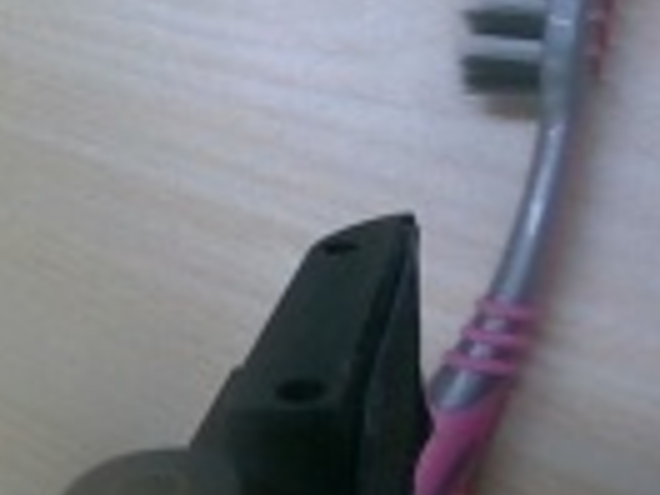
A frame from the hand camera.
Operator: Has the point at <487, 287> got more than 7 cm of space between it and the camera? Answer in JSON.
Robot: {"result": true}
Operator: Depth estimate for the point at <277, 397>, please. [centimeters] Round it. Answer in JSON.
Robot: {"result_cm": 7}
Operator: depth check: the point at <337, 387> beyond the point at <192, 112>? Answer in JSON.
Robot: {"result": false}
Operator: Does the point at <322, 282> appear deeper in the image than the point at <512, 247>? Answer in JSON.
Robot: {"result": false}
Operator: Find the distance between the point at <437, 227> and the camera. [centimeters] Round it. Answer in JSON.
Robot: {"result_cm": 15}
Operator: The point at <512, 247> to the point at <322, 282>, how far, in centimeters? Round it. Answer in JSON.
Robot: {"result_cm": 5}
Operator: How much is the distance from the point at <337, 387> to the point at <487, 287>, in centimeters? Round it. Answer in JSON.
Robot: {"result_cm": 7}
